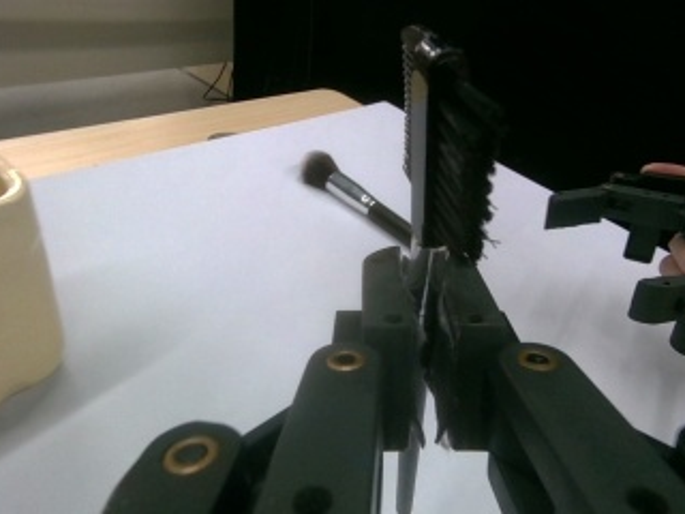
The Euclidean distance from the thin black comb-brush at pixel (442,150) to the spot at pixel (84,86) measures 1809 mm.
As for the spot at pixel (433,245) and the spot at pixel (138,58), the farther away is the spot at pixel (138,58).
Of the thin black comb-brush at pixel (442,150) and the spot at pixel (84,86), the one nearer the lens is the thin black comb-brush at pixel (442,150).
